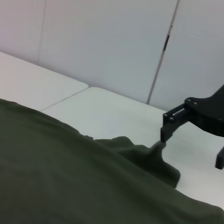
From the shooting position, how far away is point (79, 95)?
0.774 metres

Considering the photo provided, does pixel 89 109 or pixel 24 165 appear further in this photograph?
pixel 89 109

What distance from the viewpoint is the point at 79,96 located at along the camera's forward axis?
763 millimetres

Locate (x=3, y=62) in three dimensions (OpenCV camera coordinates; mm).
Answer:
(-326, -148, 866)

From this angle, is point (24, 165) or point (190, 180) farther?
point (190, 180)

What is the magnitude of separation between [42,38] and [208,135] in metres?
0.574

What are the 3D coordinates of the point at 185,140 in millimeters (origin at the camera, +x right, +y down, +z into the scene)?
(174, 68, 670)

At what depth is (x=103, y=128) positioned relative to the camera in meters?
0.621

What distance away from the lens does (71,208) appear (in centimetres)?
37.6

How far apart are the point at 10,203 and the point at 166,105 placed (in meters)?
0.569

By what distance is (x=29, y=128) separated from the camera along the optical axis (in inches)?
21.24

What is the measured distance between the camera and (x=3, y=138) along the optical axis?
0.492m

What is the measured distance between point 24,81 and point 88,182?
43.0 centimetres

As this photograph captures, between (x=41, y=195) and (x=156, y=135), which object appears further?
(x=156, y=135)

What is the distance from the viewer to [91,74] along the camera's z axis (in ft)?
2.897

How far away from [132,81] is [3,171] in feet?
1.696

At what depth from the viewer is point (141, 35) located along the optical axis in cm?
80.1
